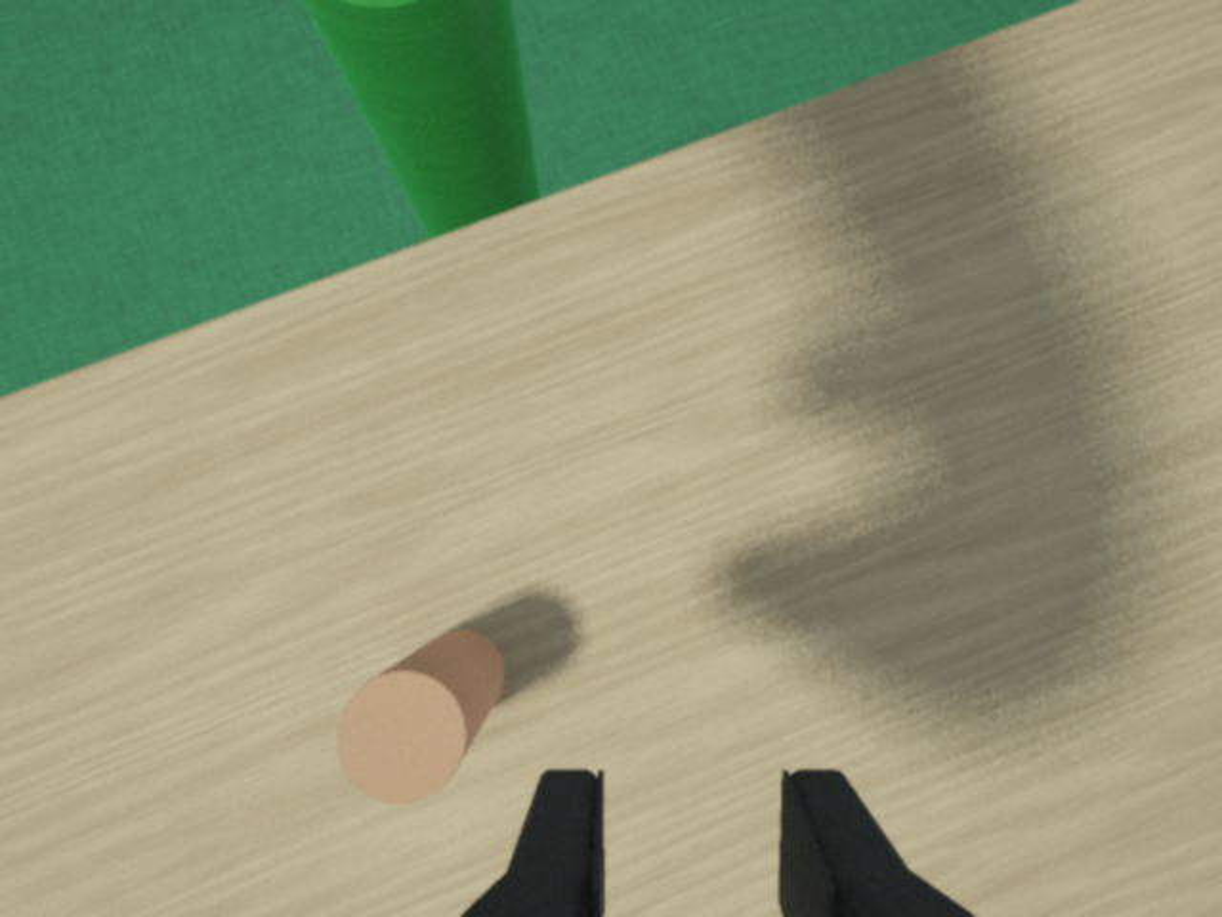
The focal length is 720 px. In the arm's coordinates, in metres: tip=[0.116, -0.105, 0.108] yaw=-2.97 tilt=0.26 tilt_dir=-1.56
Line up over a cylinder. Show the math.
Cylinder: pixel (419, 717)
Where the gripper would land: (629, 654)
Offset right in the image ≈ -0.057 m
Offset up in the image ≈ -0.002 m
Image right, in the arm's axes = (cos(yaw), sin(yaw)) = (cos(-2.97), sin(-2.97)) = (-0.985, -0.171)
Image up, in the arm's axes = (-sin(yaw), cos(yaw)) = (0.171, -0.985)
Move = offset right · image right + offset up · image up = -0.057 · (-0.985, -0.171) + (-0.002) · (0.171, -0.985) = (0.056, 0.012) m
Target = tip + move = (0.116, -0.105) + (0.056, 0.012) = (0.172, -0.093) m
Length of the move = √(0.056² + 0.012²) = 0.057 m
Lined up before the move (within 0.02 m)? 0.057 ≥ 0.02, so no
